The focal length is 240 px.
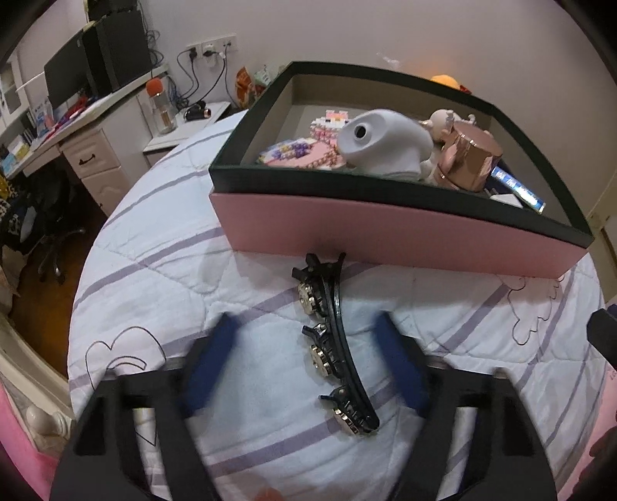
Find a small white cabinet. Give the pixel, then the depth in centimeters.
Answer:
[185,131], 80.2 centimeters

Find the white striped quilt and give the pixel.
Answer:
(162, 270)

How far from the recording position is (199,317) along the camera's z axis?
11.4 centimetres

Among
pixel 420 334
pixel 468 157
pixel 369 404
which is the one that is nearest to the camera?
pixel 369 404

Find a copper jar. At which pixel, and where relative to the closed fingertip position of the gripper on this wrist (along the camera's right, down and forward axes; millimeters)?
[469,160], offset (123, -104, 3)

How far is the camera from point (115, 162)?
2.092ft

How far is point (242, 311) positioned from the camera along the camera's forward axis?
11.8 cm

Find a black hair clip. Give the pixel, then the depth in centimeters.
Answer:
[336, 347], 9.9 centimeters

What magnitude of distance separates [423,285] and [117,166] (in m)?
1.004

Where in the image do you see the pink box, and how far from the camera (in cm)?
(386, 235), 11.3 cm

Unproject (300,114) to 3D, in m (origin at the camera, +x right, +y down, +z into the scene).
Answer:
(-0.002, -0.157, 0.235)

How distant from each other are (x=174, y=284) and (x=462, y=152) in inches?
8.48

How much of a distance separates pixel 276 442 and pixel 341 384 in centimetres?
4.1

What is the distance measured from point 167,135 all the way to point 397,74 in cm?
96.2

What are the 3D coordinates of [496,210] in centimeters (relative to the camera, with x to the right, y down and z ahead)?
(9.5, -2.1, 8.6)

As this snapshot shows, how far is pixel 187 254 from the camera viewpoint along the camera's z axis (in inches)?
5.34

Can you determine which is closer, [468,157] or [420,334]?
[420,334]

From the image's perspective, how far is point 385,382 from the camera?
9.7cm

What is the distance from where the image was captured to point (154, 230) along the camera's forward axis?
14.7 cm

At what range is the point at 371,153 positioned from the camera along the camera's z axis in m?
0.123

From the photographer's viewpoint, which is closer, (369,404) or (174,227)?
(369,404)

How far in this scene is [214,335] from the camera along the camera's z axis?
89mm
